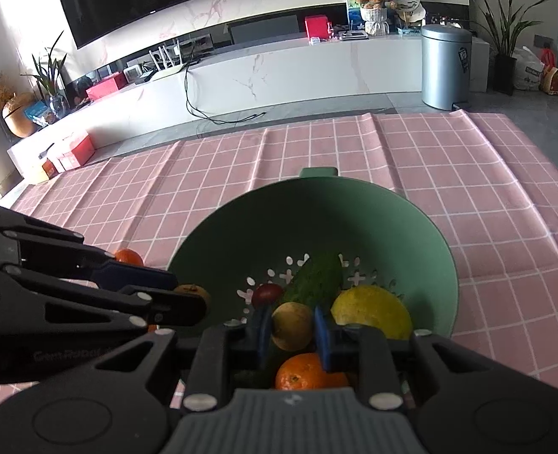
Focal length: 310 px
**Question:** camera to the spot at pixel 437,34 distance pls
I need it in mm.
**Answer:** 1068 millimeters.

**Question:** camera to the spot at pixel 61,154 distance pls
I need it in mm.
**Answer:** 1644 millimeters.

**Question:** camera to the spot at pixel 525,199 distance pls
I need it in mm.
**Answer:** 290 millimeters.

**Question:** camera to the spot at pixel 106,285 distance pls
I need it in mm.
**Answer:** 156 millimeters.

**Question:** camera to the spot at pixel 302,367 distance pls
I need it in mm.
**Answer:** 168 millimeters.

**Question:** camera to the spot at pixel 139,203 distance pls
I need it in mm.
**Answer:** 433 millimeters.

